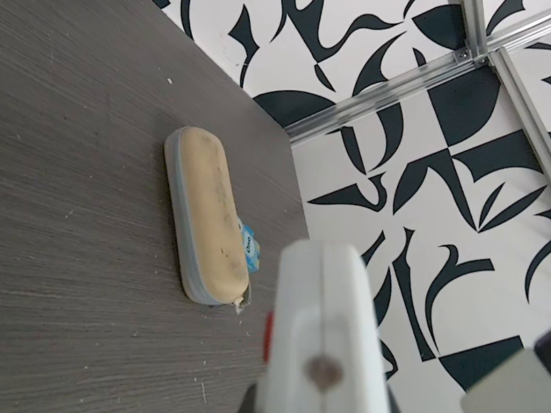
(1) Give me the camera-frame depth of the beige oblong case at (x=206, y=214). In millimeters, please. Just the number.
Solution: 470
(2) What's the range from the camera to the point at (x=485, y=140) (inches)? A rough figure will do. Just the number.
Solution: 32
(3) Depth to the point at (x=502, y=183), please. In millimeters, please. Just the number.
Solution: 788
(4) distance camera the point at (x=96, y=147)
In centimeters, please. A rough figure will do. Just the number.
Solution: 41
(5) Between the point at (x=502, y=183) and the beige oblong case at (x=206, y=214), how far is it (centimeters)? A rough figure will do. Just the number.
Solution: 58
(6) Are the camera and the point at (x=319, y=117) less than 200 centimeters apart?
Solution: yes
